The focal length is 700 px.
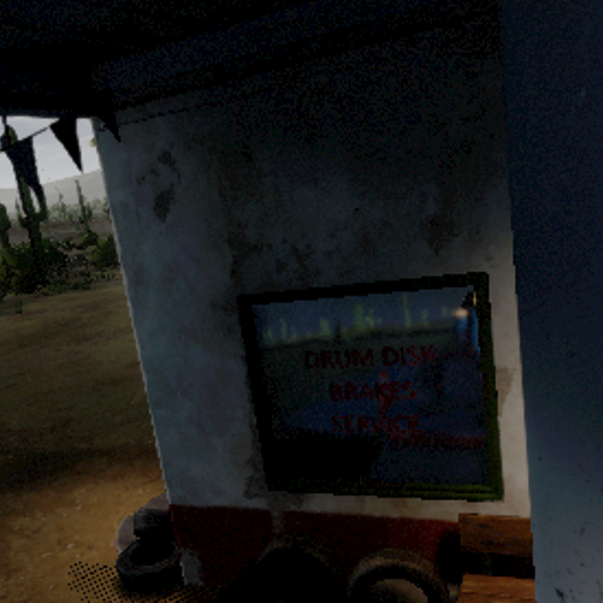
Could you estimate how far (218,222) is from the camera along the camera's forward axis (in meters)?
5.16

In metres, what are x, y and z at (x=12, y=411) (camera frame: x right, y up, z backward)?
(-5.39, -2.04, -12.26)

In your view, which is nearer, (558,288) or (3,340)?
(558,288)

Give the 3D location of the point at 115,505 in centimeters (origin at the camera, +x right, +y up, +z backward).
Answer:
(-218, -238, -773)

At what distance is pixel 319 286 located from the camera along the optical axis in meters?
5.02

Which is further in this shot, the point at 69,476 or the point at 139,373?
the point at 139,373

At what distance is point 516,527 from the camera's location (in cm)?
476

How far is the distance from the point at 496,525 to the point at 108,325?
16840mm

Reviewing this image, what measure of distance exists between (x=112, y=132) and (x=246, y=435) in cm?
247

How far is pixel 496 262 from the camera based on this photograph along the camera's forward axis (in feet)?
15.2

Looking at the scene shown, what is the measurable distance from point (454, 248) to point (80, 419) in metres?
8.36

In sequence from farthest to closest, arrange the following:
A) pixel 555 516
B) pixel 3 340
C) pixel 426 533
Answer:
pixel 3 340
pixel 426 533
pixel 555 516

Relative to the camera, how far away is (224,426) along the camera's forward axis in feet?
18.1

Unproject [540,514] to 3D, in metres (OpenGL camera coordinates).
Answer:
(0.34, -0.31, -1.04)

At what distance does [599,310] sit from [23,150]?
151 inches

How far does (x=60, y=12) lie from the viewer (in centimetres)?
352

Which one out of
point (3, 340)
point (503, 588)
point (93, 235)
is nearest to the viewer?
point (503, 588)

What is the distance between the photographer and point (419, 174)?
466 cm

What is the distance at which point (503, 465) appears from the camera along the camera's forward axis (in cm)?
487

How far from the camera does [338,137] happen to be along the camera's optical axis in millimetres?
4765

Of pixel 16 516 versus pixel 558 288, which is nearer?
pixel 558 288

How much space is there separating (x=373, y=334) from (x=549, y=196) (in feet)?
13.5

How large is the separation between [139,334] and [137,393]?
23.4ft
